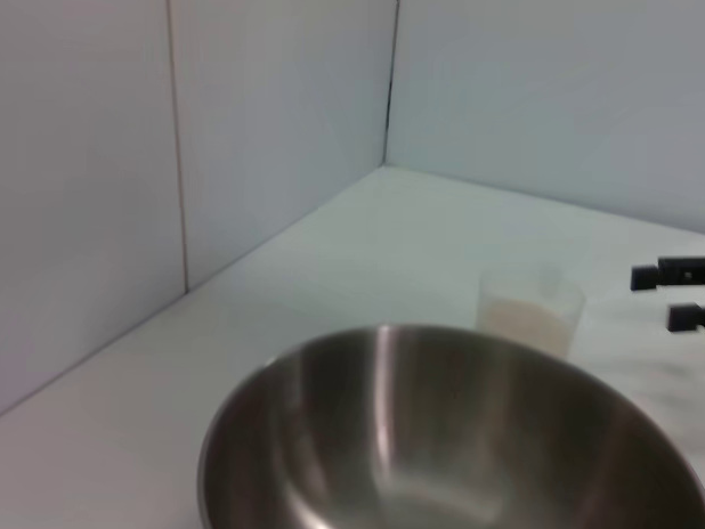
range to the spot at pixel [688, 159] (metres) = 0.74
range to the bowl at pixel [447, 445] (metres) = 0.41
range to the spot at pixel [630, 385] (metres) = 0.51
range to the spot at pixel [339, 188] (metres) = 0.80
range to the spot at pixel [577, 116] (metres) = 0.77
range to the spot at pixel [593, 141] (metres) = 0.77
